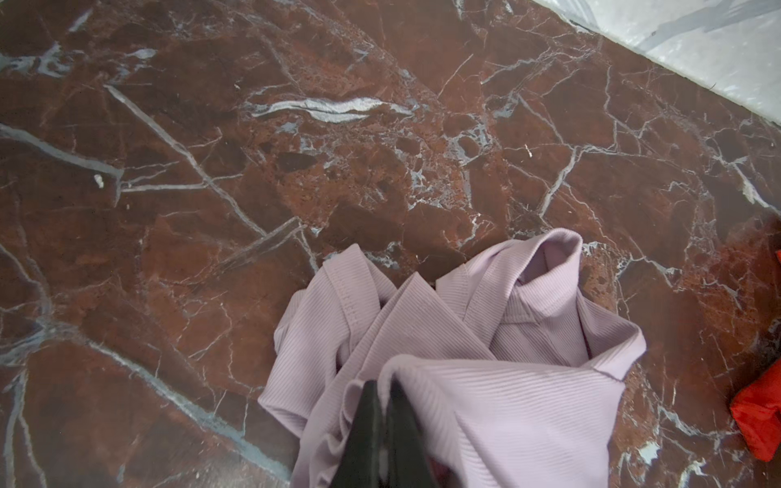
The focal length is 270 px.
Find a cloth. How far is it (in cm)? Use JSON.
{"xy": [364, 332], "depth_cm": 16.1}
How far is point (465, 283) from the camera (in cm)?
19.6
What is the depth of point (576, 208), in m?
0.251
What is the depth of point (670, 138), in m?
0.291
